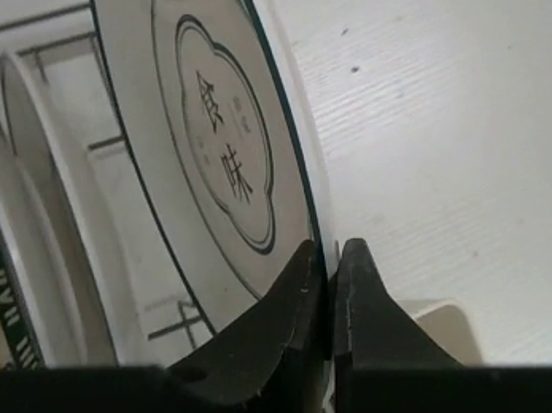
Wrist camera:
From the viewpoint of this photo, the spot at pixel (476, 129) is 39 centimetres away.
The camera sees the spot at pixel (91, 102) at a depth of 38 centimetres.
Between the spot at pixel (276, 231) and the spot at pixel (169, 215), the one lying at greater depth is the spot at pixel (169, 215).
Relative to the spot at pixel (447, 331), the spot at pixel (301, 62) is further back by 13 centimetres.
